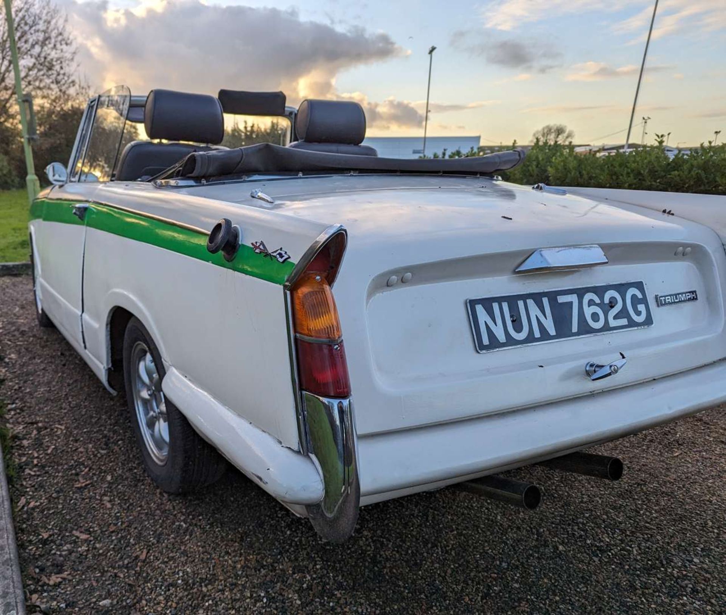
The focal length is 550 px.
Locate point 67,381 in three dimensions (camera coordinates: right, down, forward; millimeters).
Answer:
(-2074, 519, 3861)

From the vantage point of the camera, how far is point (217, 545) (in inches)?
85.4

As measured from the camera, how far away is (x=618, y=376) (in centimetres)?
188

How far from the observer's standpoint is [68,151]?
61.1 ft

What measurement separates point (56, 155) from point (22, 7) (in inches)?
184

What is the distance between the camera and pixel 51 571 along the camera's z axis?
2035 millimetres

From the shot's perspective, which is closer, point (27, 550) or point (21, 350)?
point (27, 550)

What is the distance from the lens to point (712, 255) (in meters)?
2.21

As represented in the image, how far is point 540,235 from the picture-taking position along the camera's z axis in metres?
1.81

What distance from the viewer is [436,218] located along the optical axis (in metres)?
1.85

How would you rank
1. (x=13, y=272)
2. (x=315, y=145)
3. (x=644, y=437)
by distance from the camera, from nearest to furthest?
1. (x=644, y=437)
2. (x=315, y=145)
3. (x=13, y=272)

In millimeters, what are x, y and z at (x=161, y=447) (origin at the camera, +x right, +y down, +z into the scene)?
(-938, 650, 2559)

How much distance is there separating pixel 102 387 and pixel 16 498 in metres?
1.31

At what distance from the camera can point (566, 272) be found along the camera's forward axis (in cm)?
184

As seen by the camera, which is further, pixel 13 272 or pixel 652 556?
pixel 13 272

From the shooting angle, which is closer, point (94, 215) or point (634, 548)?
point (634, 548)

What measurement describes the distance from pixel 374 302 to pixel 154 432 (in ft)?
5.13

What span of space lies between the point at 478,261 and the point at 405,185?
3.16 ft

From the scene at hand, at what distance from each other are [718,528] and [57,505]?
113 inches

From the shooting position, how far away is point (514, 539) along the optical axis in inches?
88.7

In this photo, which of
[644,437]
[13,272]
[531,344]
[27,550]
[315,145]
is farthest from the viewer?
[13,272]

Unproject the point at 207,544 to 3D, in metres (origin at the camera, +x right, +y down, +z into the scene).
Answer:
(-0.62, 0.94, 2.18)

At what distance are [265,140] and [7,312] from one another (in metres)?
3.53
